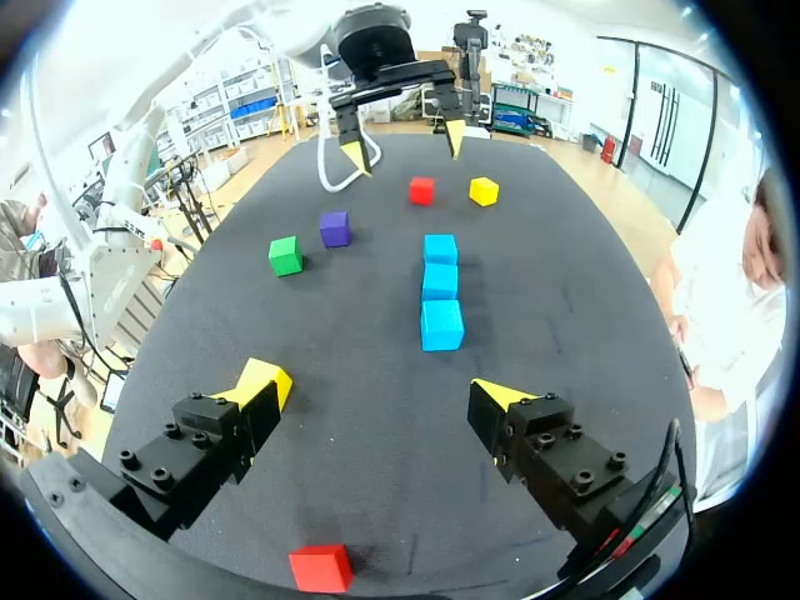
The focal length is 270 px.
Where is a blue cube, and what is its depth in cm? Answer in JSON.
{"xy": [443, 324], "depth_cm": 19.5}
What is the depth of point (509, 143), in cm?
56.0
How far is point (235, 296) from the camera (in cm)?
26.7
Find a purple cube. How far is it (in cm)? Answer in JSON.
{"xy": [334, 224], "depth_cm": 28.9}
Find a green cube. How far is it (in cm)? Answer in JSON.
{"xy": [284, 250], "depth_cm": 26.5}
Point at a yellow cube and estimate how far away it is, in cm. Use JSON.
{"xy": [484, 190], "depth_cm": 33.6}
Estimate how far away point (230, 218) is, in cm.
38.8
